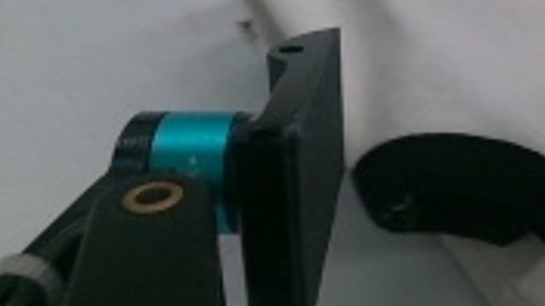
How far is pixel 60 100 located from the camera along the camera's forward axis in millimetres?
152

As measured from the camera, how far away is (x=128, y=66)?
15.6 cm

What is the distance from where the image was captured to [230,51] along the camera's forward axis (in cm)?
15.8

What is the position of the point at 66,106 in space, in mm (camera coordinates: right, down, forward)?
(-42, -10, 152)

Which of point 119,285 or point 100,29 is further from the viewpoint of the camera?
point 100,29

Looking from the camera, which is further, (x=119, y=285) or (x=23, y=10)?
(x=23, y=10)

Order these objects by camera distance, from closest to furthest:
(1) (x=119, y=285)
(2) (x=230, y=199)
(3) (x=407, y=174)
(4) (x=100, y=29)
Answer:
(1) (x=119, y=285) → (2) (x=230, y=199) → (3) (x=407, y=174) → (4) (x=100, y=29)

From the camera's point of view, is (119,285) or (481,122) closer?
(119,285)

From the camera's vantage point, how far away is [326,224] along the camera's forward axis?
0.091m

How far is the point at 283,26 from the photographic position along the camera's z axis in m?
0.146

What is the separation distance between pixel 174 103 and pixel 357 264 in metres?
0.053

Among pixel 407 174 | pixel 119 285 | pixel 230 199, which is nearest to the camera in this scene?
pixel 119 285

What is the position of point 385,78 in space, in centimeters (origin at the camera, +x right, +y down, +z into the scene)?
(2.2, -1.4, 13.0)

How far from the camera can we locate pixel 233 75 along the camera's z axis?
15.5 centimetres

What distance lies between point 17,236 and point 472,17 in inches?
3.83

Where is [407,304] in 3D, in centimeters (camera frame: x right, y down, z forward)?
(2.5, 2.8, 12.7)

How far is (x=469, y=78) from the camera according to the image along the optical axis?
0.127 m

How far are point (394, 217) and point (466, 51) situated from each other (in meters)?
0.036

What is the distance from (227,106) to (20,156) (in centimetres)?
4.1

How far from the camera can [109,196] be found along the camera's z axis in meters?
0.073

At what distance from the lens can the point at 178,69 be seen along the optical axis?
0.512ft

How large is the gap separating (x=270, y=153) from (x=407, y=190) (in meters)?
0.047
